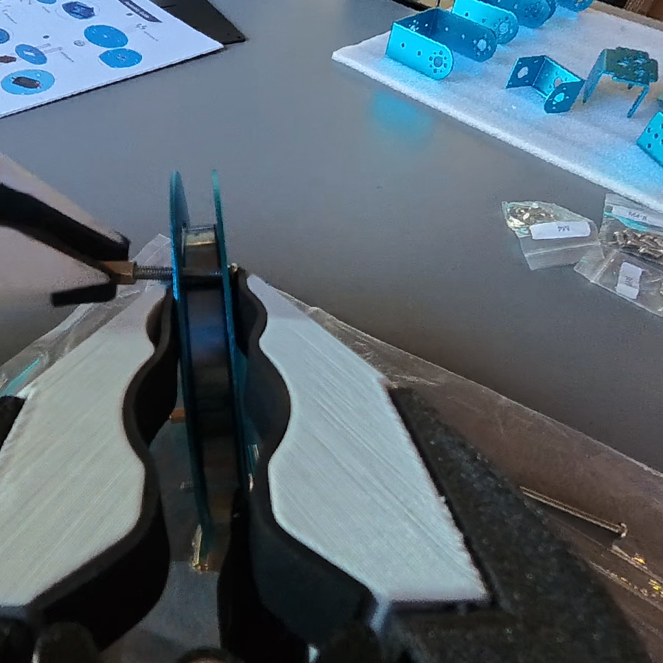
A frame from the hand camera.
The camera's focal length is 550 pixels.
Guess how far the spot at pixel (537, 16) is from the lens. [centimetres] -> 55.8 centimetres
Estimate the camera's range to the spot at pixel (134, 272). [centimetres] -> 13.1 centimetres
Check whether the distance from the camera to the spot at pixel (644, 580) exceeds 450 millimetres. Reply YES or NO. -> NO
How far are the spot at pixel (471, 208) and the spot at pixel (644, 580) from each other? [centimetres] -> 21.8 centimetres
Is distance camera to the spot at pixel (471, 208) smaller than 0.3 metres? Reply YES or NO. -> NO
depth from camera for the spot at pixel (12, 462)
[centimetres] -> 7.2 centimetres
